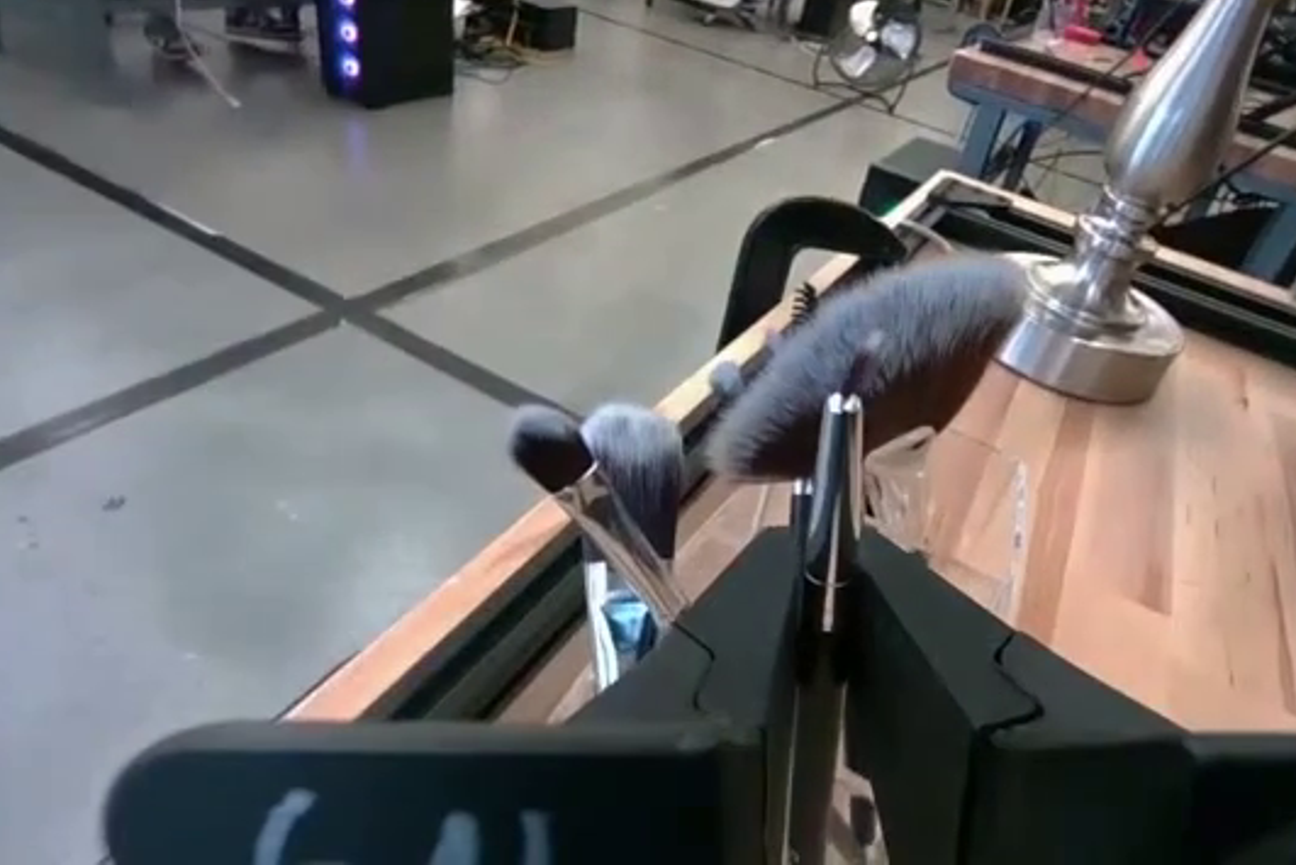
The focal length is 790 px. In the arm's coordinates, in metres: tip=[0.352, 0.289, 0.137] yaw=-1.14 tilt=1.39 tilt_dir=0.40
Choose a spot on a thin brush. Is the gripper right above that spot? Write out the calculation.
Thin brush: at (824, 486)
Where the gripper would land: (831, 571)
Error right in the picture ≈ -0.006 m
Error up in the picture ≈ -0.005 m, after correcting for the viewing angle (in raw pixels, the point is above the landing spot)
Picture right, in the arm's axes = (cos(yaw), sin(yaw)) = (cos(-1.14), sin(-1.14)) = (0.418, -0.909)
Picture up, in the arm's axes = (-sin(yaw), cos(yaw)) = (0.909, 0.418)
Move = error right * picture right + error up * picture up = -0.006 * (0.418, -0.909) + (-0.005) * (0.909, 0.418) = (-0.007, 0.003) m
New position = tip + move = (0.352, 0.289) + (-0.007, 0.003) = (0.345, 0.292) m
Distance to move = sqrt((-0.007)^2 + 0.003^2) = 0.008 m
Lined up (within 0.02 m)? 0.008 < 0.02, so yes
